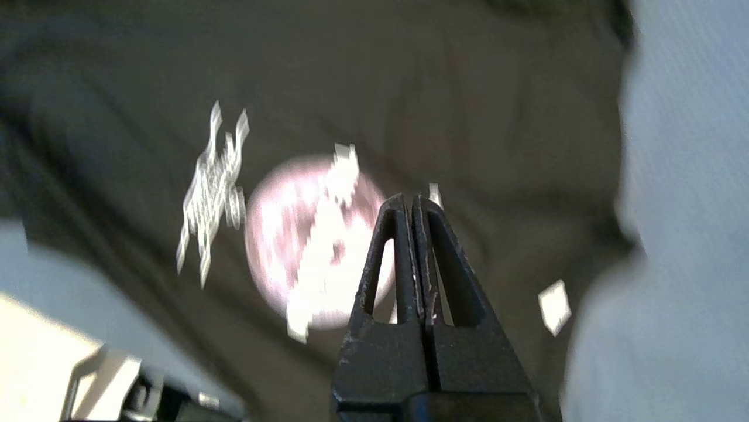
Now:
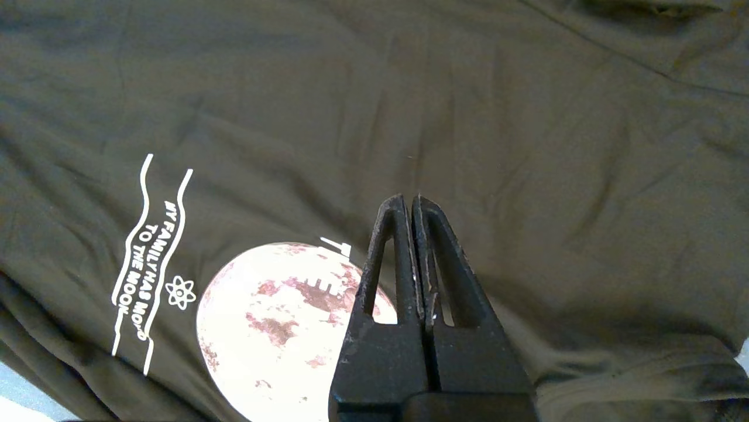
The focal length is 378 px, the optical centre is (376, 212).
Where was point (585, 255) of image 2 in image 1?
[515, 156]
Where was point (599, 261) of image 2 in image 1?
[525, 159]
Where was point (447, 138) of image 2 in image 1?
[418, 86]
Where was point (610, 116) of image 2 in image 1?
[519, 67]
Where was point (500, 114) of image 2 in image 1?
[451, 69]
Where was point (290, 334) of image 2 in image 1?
[315, 232]
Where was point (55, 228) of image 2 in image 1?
[145, 166]
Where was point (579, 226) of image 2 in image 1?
[509, 137]
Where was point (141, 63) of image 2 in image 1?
[216, 50]
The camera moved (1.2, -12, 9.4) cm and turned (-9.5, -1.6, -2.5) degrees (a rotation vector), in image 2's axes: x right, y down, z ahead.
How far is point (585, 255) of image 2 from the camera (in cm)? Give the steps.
In image 1: (515, 156)
Lens distortion: small
Without the rotation = (515, 156) rotated by (9.5, 1.6, 2.5) degrees = (537, 96)
Shift in y = 96 - 255 = -159 px
Pixels from centre = 96 - 212 = -116 px
Depth = (focal length * move down - pixels from centre * move ahead) / shift = (378 * (-12) - (-116) * 9.4) / (-159) = (-4536 - (-1090.4)) / (-159) = -3445.6 / (-159) = 21.7 cm
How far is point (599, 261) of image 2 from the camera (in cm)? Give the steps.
In image 1: (525, 159)
Lens distortion: small
Without the rotation = (525, 159) rotated by (9.5, 1.6, 2.5) degrees = (547, 99)
Shift in y = 99 - 261 = -162 px
Pixels from centre = 99 - 212 = -113 px
Depth = (focal length * move down - pixels from centre * move ahead) / shift = (378 * (-12) - (-113) * 9.4) / (-162) = (-4536 - (-1062.2)) / (-162) = -3473.8 / (-162) = 21.4 cm
